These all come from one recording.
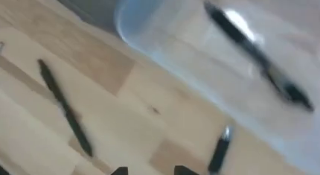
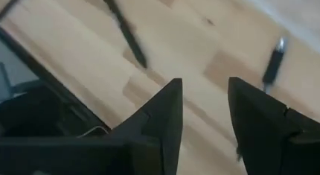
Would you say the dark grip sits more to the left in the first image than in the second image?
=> yes
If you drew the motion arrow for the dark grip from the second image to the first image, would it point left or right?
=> left
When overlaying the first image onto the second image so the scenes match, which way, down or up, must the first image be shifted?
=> up
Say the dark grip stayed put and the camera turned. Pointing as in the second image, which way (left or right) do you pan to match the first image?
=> right
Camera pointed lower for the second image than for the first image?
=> yes
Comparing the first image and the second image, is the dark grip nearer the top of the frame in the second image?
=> yes
